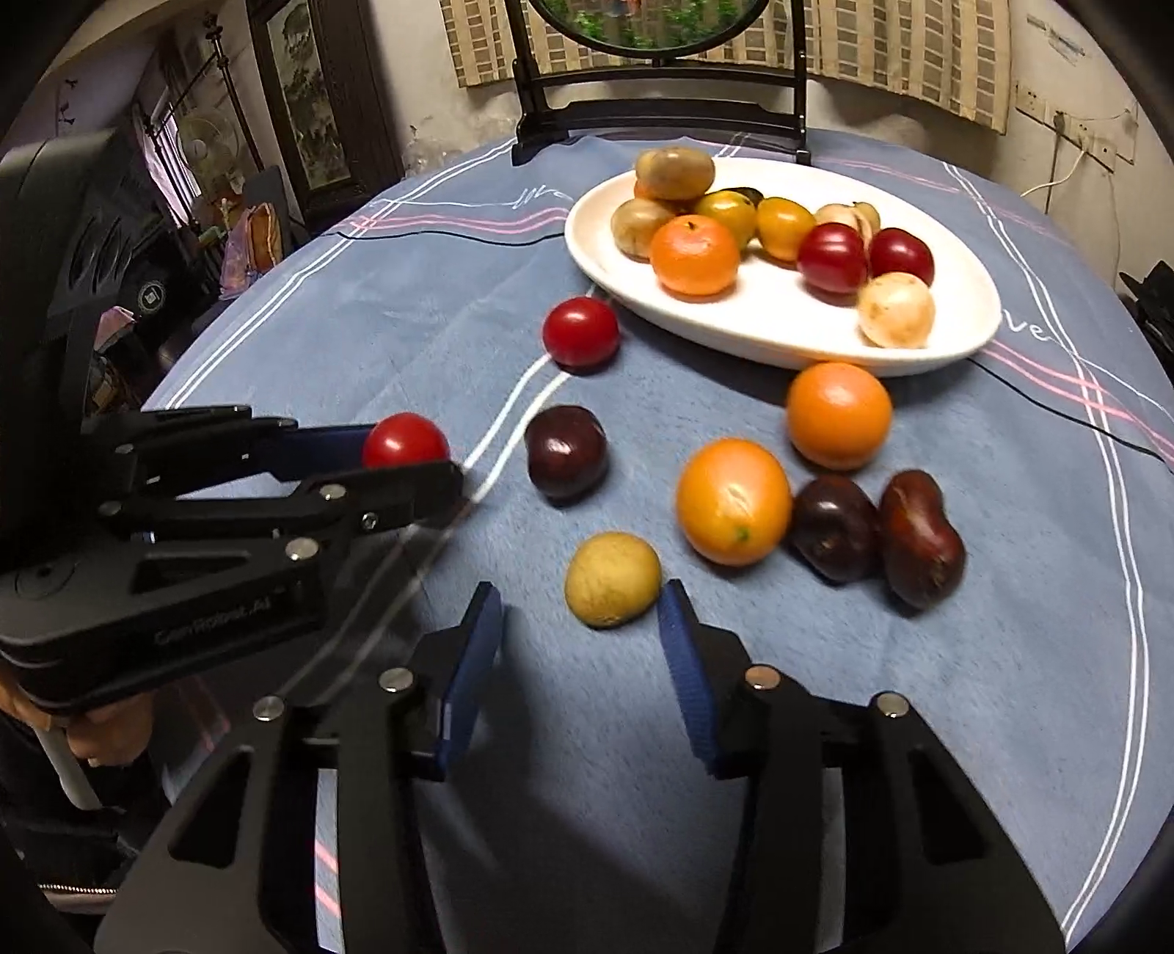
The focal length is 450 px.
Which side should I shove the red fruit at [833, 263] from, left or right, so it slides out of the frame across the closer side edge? Left.
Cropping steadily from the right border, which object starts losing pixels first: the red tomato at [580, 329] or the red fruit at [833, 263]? The red fruit.
